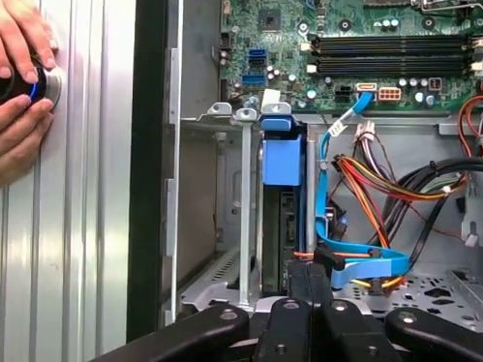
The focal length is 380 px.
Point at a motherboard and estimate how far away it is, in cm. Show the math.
Position in the image: (326, 18)
Edges: (223, 5), (475, 5)
Apparent span = 475 − 223 = 252 px
Physical span ≈ 23.2 cm
Depth = focal length × physical span / apparent span = 380 × 23.2 / 252 = 35.0 cm
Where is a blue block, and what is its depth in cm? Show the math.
Position in the image: (282, 154)
Edges: (282, 140), (282, 185)
Apparent span = 185 − 140 = 45 px
Physical span ≈ 2.6 cm
Depth = focal length × physical span / apparent span = 380 × 2.6 / 45 = 22.0 cm
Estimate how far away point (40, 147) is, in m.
0.425
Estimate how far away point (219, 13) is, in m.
0.378
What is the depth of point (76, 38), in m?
0.424
